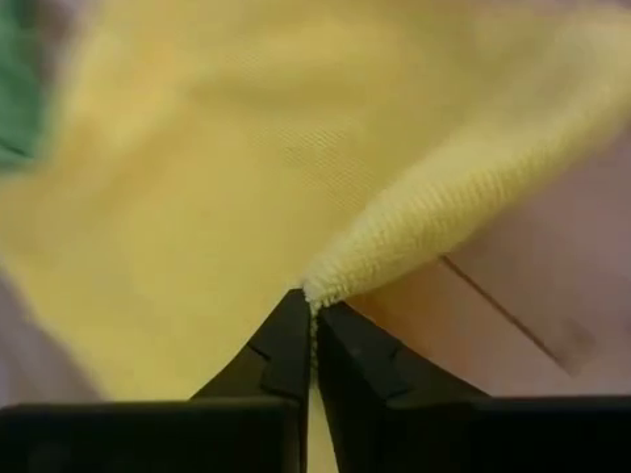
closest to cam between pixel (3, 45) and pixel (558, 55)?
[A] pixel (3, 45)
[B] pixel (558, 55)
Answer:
B
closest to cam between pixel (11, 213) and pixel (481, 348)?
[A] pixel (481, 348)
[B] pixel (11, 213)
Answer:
A
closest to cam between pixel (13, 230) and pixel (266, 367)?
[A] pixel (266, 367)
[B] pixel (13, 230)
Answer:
A
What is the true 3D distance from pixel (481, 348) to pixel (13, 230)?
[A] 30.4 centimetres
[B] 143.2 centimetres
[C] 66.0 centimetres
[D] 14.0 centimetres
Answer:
A
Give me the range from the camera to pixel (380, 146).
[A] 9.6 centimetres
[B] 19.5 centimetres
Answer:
B
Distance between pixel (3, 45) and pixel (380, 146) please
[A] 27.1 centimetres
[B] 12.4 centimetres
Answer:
A
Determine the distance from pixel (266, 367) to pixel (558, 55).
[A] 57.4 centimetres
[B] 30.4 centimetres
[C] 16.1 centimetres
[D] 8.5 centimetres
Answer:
C
